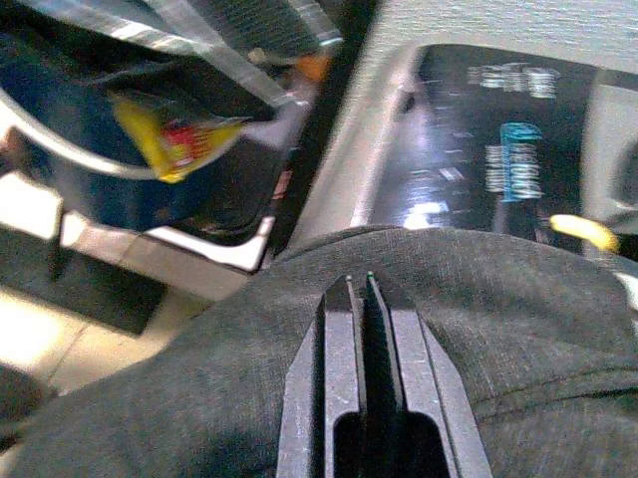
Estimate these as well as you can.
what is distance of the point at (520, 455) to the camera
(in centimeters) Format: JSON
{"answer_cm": 9.5}

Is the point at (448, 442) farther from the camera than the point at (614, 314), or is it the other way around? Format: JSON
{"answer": "point at (614, 314)"}

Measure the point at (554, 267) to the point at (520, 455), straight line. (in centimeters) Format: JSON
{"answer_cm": 6.0}

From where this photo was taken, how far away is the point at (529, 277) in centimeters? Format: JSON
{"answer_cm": 12.0}

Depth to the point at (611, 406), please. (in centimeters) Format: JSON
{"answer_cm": 9.1}

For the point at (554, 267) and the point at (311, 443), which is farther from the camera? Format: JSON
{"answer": "point at (554, 267)"}

